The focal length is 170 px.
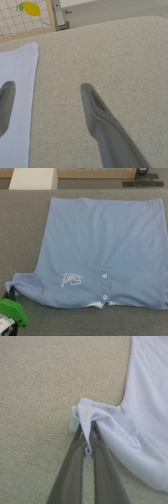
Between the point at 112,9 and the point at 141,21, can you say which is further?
the point at 112,9

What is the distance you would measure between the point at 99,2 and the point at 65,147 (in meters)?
1.055

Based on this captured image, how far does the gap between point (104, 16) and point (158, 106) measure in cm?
88.2

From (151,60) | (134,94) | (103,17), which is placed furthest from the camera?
(103,17)

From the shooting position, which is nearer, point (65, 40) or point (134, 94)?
point (134, 94)

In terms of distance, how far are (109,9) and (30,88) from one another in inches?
37.99

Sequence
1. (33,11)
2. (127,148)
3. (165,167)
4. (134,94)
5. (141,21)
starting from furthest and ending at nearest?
(33,11) → (141,21) → (134,94) → (165,167) → (127,148)

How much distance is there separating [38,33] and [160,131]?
0.852m

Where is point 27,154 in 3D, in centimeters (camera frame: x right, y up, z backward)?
(-8.0, -10.2, -23.4)

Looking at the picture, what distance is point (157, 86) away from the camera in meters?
0.316

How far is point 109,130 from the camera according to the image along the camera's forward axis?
8.1cm

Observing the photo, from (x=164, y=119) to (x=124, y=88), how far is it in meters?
0.071

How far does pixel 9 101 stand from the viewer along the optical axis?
8.5cm

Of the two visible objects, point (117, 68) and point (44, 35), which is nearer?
point (117, 68)

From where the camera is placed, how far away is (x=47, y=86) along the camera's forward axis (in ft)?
1.015

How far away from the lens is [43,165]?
0.232m

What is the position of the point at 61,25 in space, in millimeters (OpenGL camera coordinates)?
(-121, 337, -938)

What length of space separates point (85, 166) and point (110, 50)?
0.753 ft

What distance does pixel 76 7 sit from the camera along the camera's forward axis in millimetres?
1078

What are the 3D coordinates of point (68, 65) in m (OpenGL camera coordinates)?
(-0.030, 0.036, -0.342)

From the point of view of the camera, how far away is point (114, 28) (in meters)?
0.423

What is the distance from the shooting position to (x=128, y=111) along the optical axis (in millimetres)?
286

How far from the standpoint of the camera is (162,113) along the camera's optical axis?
0.287 m
